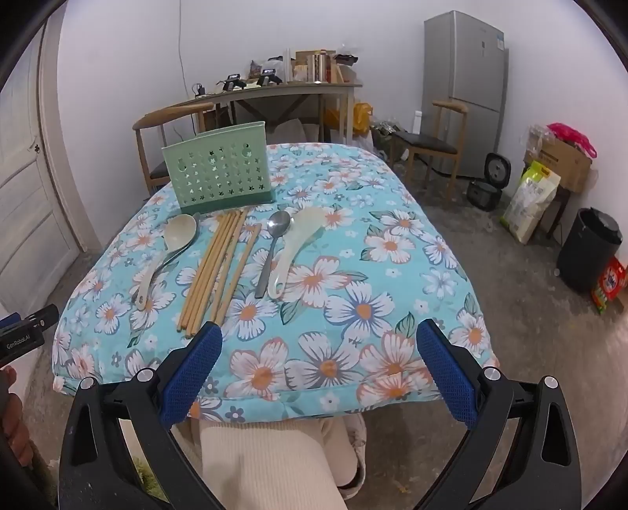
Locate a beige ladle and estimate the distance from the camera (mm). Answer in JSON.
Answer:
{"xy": [173, 247], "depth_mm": 314}

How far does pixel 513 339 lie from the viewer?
687mm

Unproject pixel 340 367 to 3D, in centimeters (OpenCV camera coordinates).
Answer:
(1.7, 9.6, 19.6)

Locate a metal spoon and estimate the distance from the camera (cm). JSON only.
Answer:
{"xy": [275, 239], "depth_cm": 32.4}

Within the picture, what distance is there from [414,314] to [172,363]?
0.705 feet

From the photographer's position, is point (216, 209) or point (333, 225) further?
point (216, 209)

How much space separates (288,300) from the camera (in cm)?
24.3

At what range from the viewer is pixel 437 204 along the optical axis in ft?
4.893

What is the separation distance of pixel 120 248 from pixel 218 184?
211mm

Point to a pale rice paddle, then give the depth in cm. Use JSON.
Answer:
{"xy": [294, 243], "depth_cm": 31.1}

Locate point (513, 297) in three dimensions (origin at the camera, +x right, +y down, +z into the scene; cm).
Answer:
(88.8, 18.4, 84.3)

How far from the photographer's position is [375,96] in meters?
1.939

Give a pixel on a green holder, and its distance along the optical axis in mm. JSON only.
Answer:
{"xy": [220, 172], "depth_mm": 365}

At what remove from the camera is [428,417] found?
0.549 m

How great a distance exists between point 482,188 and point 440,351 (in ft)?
5.994

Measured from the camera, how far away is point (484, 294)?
87.7 cm

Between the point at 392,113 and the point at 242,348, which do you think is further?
the point at 392,113

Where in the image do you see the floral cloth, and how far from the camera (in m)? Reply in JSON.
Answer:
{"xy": [353, 274], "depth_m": 0.262}

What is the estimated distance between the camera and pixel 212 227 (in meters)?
0.352

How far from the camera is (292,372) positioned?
0.624 ft

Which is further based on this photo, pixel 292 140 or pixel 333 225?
pixel 292 140

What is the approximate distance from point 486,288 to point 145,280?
46.41 inches
